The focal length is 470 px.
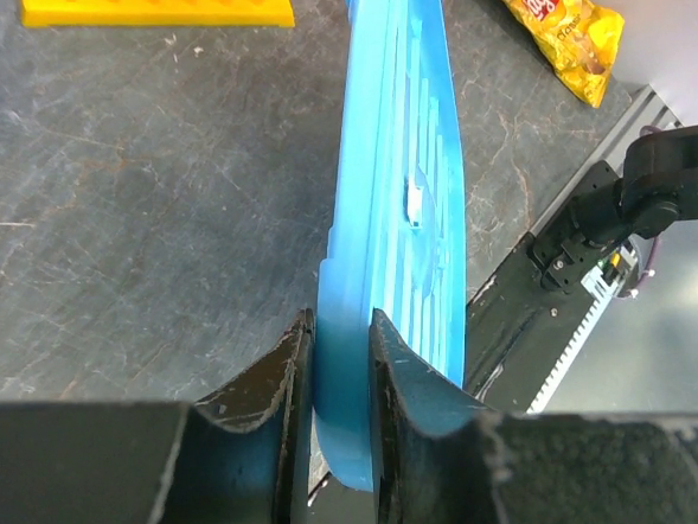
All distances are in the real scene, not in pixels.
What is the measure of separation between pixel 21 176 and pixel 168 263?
0.123 m

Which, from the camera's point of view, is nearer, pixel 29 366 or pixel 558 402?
pixel 29 366

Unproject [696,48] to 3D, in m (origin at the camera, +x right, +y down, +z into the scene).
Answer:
(0.476, -0.294, 0.630)

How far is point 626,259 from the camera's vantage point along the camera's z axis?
57.1 centimetres

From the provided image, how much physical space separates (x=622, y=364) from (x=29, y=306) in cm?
57.9

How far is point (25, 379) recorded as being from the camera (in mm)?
312

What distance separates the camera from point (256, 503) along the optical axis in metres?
0.056

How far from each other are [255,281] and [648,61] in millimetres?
670

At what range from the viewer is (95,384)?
32.6 cm

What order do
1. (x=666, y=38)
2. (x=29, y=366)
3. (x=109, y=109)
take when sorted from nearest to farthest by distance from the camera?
(x=29, y=366), (x=109, y=109), (x=666, y=38)

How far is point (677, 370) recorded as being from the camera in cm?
55.4

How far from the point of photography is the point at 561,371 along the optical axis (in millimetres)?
487

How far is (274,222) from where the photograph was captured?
1.343 feet

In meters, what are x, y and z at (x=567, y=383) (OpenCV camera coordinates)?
(0.229, 0.128, 0.486)

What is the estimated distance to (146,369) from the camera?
13.45 inches

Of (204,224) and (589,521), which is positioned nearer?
(589,521)

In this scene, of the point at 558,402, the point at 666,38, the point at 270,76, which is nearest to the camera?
the point at 270,76

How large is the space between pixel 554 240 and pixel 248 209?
1.120ft

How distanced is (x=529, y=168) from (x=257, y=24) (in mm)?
343

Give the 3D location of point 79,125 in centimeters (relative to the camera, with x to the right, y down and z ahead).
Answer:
(-21.5, -11.0, 36.7)

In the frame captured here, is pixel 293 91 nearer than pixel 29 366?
No

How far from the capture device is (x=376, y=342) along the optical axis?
115 millimetres

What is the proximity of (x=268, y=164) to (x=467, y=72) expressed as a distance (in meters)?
0.287
